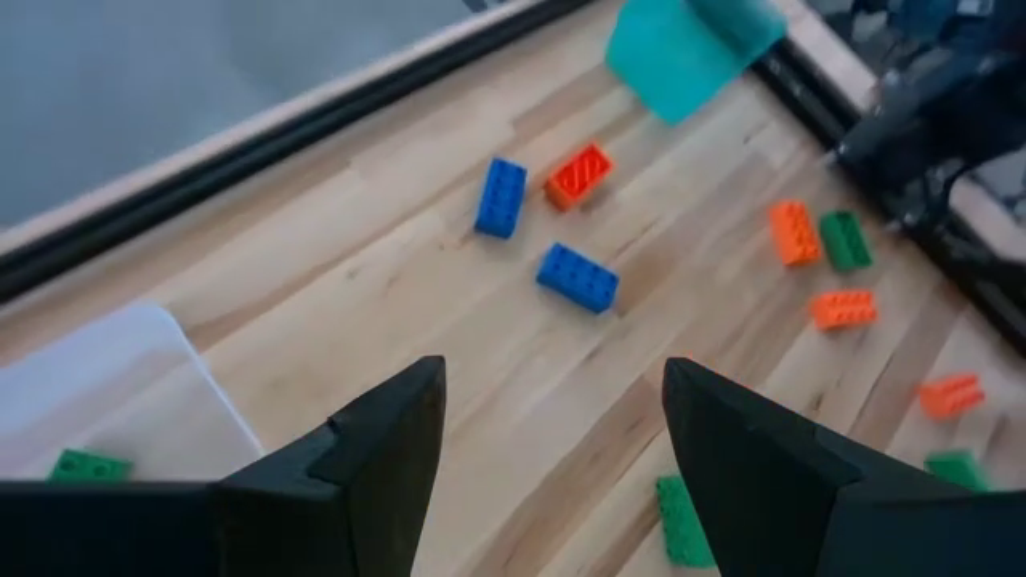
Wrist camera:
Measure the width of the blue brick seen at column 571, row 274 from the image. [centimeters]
around 3.5 cm
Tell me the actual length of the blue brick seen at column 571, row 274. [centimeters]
around 6.4 cm
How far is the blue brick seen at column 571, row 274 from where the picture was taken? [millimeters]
around 425 mm
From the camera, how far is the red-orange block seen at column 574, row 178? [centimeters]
around 45.8 cm
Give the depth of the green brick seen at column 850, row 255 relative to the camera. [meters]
around 0.528 m
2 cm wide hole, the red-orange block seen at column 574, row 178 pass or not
no
